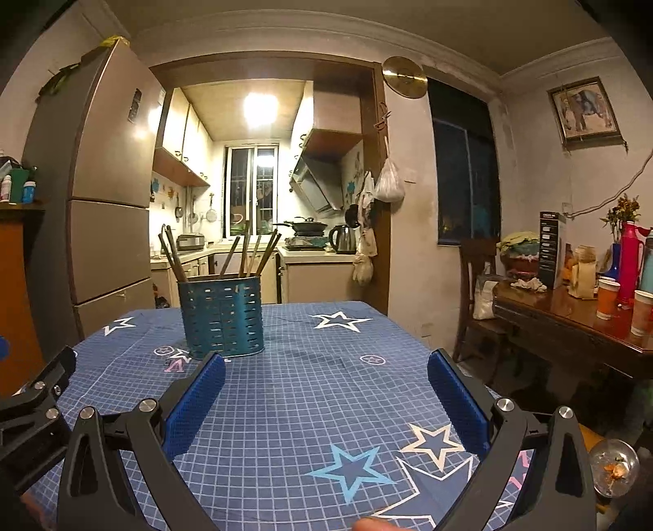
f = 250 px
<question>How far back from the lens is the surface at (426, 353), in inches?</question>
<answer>16.3in</answer>
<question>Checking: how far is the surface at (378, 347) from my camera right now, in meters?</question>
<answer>0.454m</answer>
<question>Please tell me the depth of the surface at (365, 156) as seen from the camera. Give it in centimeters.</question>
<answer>152.9cm</answer>
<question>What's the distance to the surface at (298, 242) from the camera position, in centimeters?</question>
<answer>215.0cm</answer>
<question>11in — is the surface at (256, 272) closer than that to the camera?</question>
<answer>No</answer>
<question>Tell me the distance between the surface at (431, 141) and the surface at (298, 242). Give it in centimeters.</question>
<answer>134.8cm</answer>
